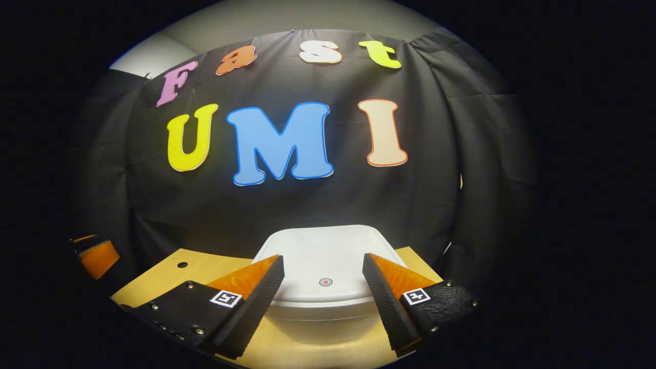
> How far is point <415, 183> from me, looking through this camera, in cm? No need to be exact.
The camera is 56 cm from point <415, 183>.
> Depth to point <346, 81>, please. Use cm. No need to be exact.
Roughly 48 cm.
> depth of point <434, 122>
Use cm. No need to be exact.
Roughly 51 cm.
